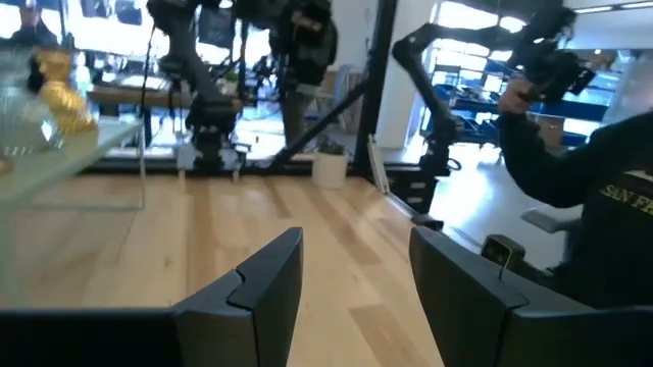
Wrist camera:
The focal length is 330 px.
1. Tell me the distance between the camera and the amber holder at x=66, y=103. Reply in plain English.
From the look of it, the amber holder at x=66, y=103 is 0.399 m from the camera.
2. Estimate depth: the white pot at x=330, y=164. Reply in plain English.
In this image, the depth of the white pot at x=330, y=164 is roughly 0.734 m.
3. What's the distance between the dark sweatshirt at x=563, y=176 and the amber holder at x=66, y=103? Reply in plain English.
A string stretched from the dark sweatshirt at x=563, y=176 to the amber holder at x=66, y=103 would measure 0.870 m.
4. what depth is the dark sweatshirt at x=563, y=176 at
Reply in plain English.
From where the picture was taken, the dark sweatshirt at x=563, y=176 is about 0.690 m away.
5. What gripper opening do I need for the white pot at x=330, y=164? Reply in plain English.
The white pot at x=330, y=164 is roughly 0.079 m across.
